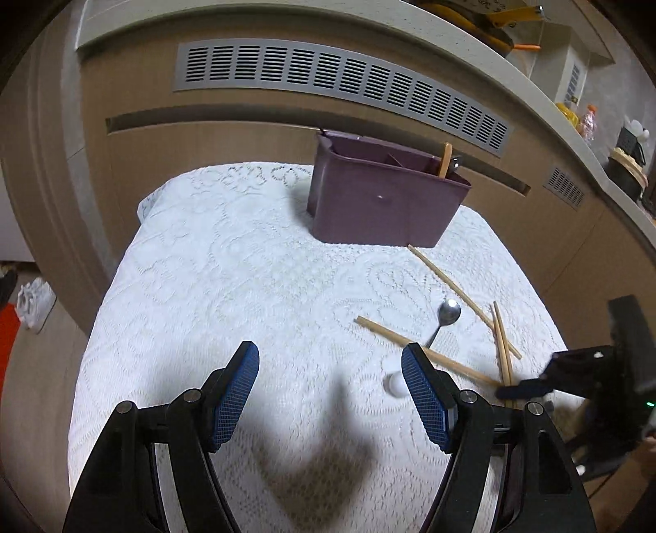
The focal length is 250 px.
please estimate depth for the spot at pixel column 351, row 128 about 34.7 cm
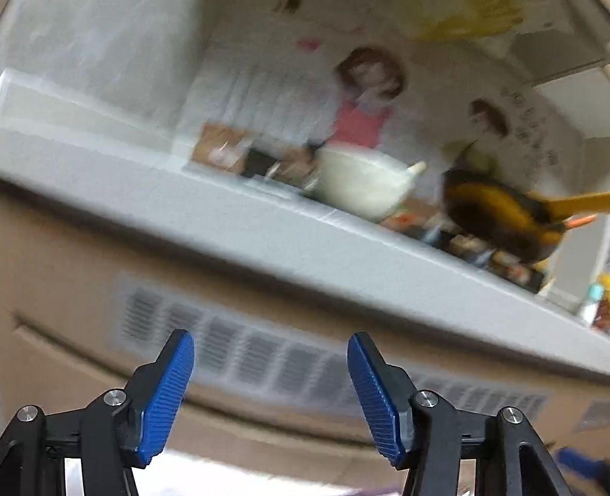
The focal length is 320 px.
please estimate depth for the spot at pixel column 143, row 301 about 25.8 cm
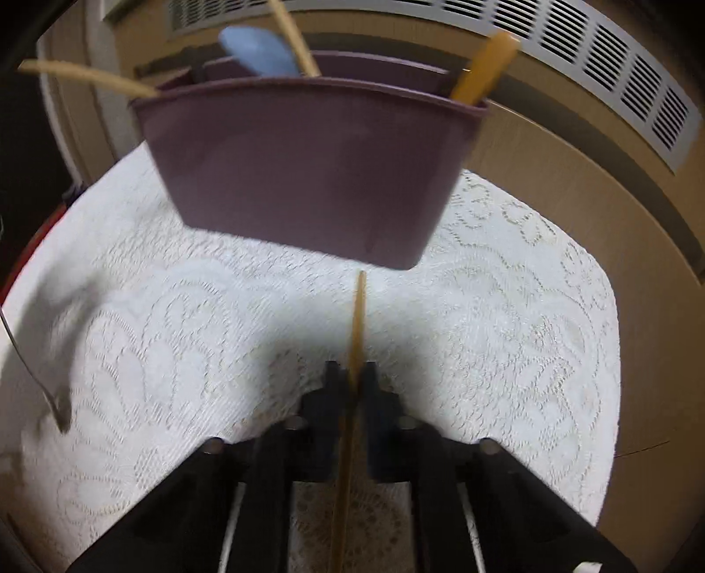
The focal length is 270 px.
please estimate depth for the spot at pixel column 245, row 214 about 14.1 cm
